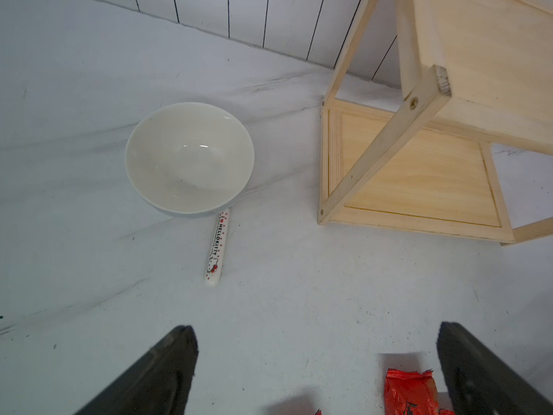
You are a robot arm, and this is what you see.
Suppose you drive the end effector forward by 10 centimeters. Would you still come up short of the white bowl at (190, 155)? Yes
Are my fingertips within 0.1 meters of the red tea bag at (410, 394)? No
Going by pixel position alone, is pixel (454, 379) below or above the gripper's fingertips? Below
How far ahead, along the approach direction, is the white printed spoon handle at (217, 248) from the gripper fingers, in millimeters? ~162 millimeters
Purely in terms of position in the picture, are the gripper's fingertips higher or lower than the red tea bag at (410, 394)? Higher
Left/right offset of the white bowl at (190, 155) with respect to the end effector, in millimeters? Left: 143 millimeters
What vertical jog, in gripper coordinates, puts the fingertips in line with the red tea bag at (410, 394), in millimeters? Down: 207 millimeters
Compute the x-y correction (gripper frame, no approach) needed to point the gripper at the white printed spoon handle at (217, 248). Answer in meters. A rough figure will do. Left: 0.10 meters and down: 0.09 meters
